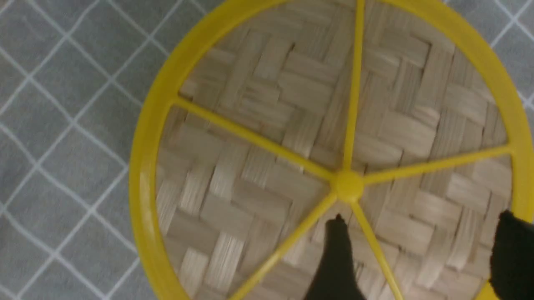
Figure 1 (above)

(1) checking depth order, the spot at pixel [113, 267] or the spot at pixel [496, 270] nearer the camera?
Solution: spot at pixel [496, 270]
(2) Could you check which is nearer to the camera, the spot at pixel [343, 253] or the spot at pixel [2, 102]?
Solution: spot at pixel [343, 253]
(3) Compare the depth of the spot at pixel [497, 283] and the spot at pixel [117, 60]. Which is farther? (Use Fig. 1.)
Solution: spot at pixel [117, 60]
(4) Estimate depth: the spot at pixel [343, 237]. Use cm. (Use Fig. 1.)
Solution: 10.1
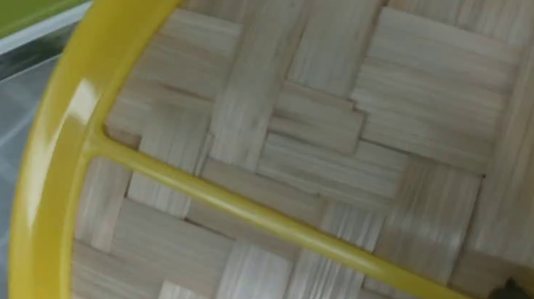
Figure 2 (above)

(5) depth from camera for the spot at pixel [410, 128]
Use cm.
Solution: 11.6
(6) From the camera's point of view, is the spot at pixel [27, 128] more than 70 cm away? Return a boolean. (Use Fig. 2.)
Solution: False
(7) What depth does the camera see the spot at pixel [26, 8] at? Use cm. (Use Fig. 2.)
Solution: 39.5
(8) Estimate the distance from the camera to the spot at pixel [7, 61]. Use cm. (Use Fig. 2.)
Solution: 42.0
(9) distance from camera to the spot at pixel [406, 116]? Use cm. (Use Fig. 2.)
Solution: 11.7
